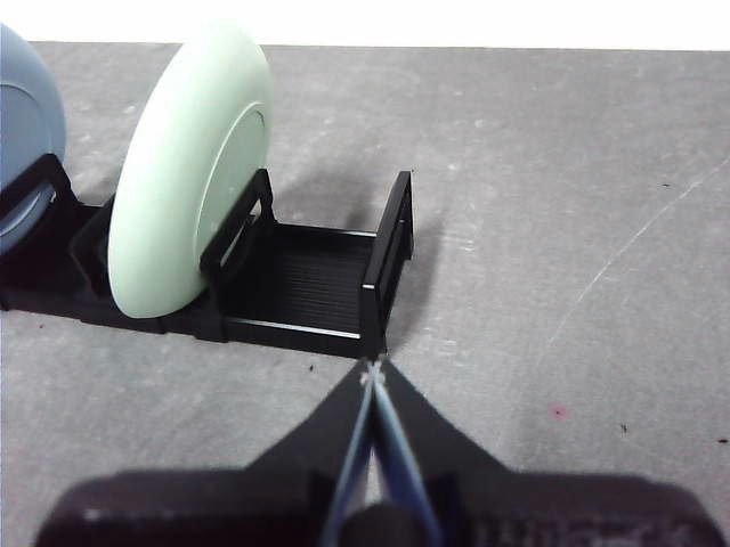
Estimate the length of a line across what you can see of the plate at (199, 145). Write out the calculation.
Physical size ~ 17.2 cm
Edges: (120, 307), (251, 40)
Apparent size = sqrt((251 - 120)**2 + (307 - 40)**2) = 297 px
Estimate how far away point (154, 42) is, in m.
0.78
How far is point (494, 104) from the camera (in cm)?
57.6
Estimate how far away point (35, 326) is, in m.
0.40
